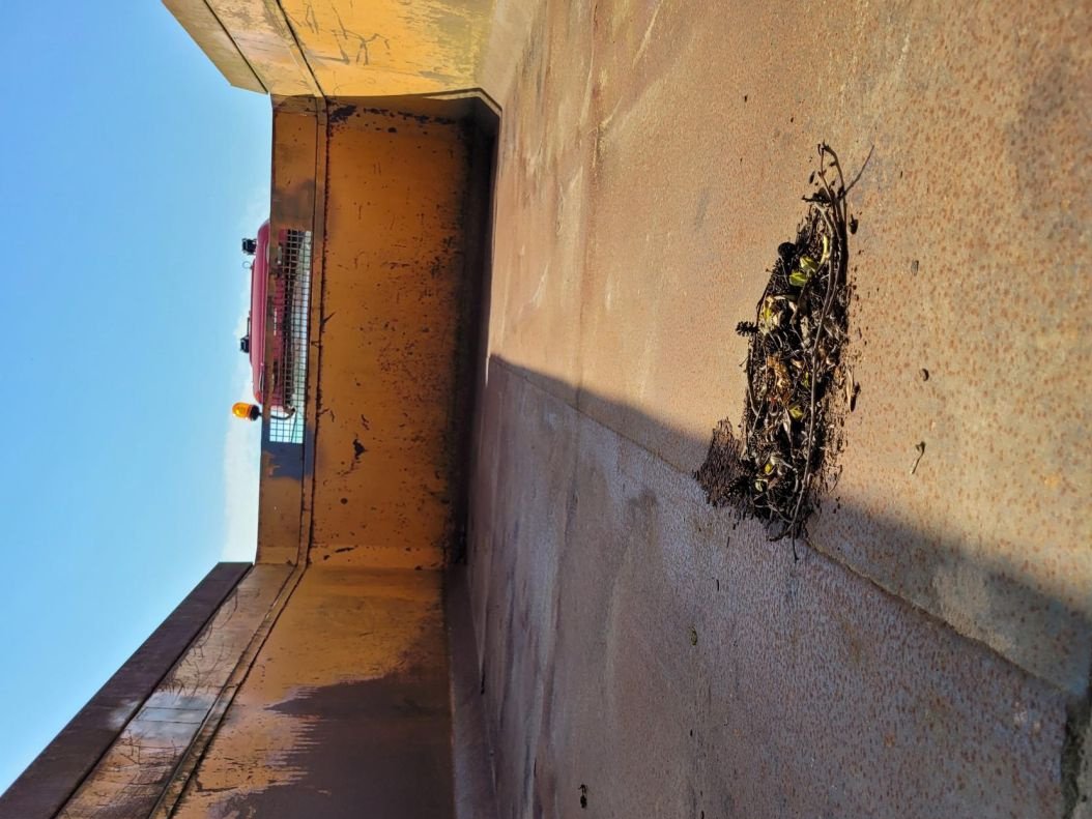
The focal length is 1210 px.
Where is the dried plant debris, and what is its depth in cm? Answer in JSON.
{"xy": [795, 375], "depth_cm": 207.2}
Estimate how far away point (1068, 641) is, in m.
1.776
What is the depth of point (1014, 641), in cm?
180.9
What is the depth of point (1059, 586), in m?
1.781
